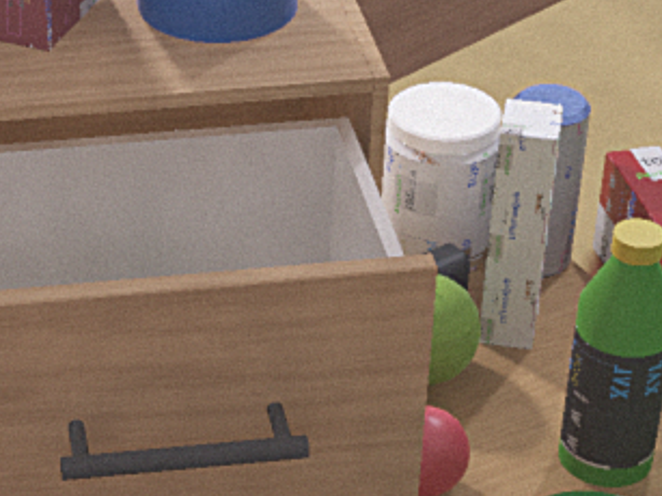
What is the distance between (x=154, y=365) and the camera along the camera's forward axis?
0.968m

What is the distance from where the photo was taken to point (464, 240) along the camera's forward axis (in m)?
1.519

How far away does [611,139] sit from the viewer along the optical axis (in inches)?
66.41

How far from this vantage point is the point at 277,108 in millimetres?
1290

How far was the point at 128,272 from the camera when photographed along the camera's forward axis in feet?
3.773

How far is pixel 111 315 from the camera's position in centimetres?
94.7

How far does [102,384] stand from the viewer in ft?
3.178

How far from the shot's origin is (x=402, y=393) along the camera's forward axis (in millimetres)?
1008
